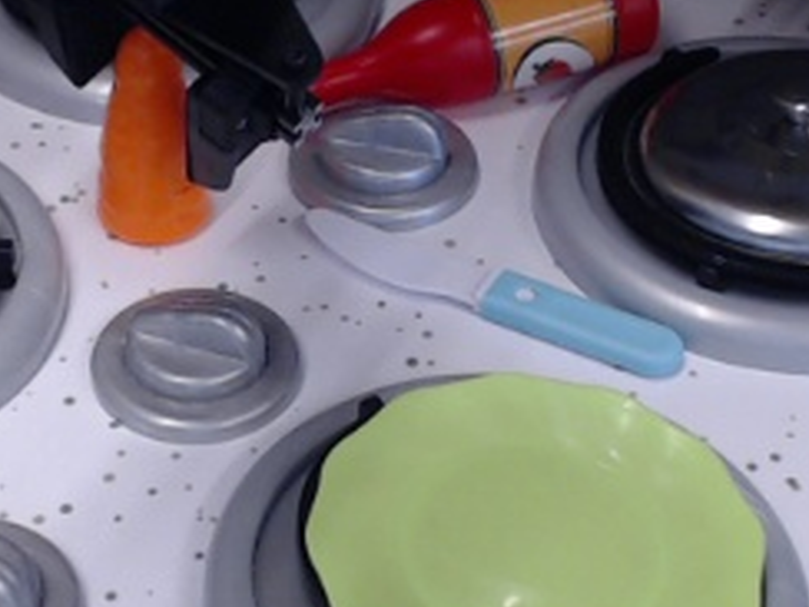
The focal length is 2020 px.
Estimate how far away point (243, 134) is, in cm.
48.6
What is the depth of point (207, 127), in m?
0.49
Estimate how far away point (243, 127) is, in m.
0.48
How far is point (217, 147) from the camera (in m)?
0.49
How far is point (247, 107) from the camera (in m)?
0.48
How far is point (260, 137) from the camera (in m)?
0.52
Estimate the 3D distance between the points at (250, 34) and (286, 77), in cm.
1.4
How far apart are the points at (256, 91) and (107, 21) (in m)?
0.08
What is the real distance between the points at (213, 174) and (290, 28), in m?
0.06
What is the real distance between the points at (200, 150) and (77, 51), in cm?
5.5
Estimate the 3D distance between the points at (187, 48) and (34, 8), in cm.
5.0
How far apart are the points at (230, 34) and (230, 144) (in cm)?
3.2
